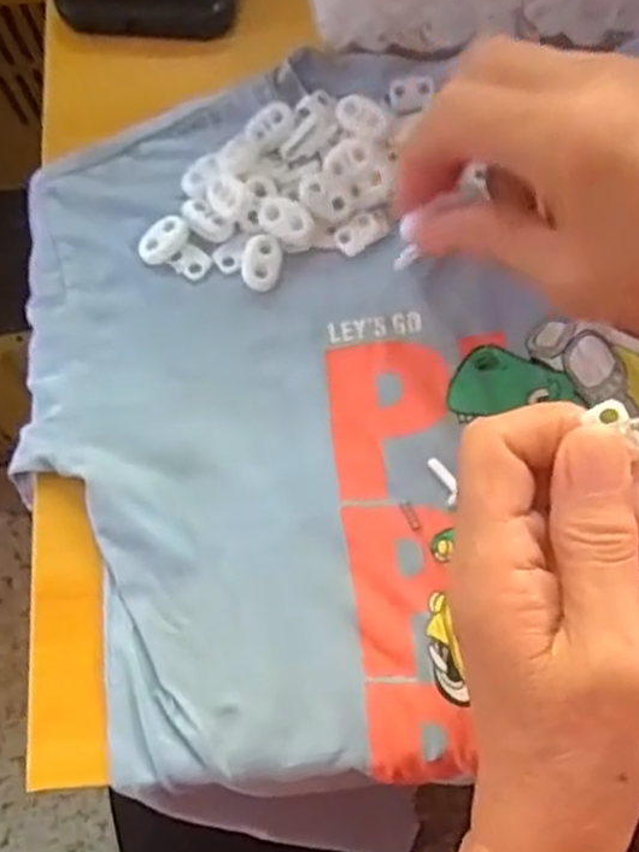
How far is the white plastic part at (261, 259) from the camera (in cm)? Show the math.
Edge pixels: (261, 234), (261, 292)
Actual size ~ 2.3 cm
Apparent size = 292 - 234 = 58 px
Focal length ~ 850 px
Depth = focal length * actual size / apparent size = 850 * 2.3 / 58 = 33.7 cm
